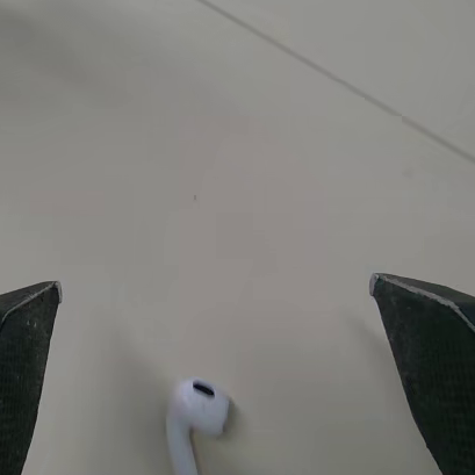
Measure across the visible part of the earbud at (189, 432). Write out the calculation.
Real size ≈ 2.6 cm
Edge pixels: (174, 474), (209, 383)
Size in pixels = √((209 - 174)² + (474 - 383)²) = 97 px
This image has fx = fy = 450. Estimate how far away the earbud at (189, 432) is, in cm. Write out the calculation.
Distance from the camera = focal length · real size / size in pixels = 450 · 2.6 / 97 = 12.1 cm
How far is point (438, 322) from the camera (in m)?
0.08
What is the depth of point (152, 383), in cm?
13.5
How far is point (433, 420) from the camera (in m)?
0.08
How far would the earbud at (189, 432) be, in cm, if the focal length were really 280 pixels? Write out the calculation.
Distance from the camera = focal length · real size / size in pixels = 280 · 2.6 / 97 = 7.5 cm
